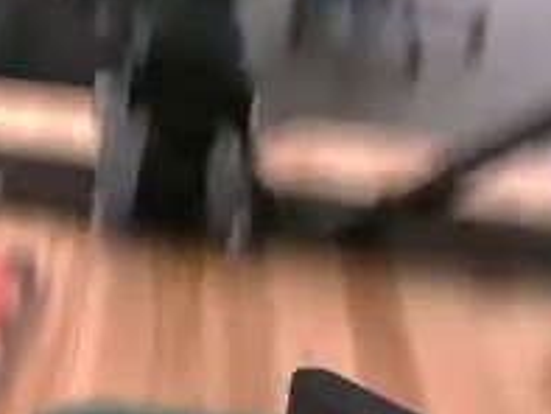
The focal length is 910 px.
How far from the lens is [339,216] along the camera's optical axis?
76.1cm

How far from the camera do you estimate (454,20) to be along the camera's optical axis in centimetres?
334.7

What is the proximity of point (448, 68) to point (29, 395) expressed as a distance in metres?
2.616

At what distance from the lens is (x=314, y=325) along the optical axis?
66.9cm

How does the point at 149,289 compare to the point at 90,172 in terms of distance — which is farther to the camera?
the point at 90,172

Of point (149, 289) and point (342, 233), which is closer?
point (149, 289)

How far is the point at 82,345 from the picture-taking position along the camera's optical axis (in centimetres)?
59.9

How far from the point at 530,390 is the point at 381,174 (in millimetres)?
227

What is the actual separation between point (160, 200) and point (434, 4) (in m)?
2.876

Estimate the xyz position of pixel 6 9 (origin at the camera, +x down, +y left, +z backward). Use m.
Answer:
(-0.514, 0.686, -2.280)

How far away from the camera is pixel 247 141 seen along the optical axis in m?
0.721

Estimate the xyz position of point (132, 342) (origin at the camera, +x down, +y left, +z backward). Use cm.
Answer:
(9.2, 9.7, -61.3)

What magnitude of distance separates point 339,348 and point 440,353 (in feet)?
0.232

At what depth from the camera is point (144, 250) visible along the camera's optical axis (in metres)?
0.695

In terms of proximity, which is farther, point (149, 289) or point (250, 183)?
point (250, 183)

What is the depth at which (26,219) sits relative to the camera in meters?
0.694

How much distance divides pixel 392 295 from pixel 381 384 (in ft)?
0.318

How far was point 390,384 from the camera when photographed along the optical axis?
2.093 feet

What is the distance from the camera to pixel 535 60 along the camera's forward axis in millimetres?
3179

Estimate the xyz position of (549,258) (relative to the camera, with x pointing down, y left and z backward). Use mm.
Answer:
(42, -204, -776)

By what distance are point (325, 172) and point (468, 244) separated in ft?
0.414
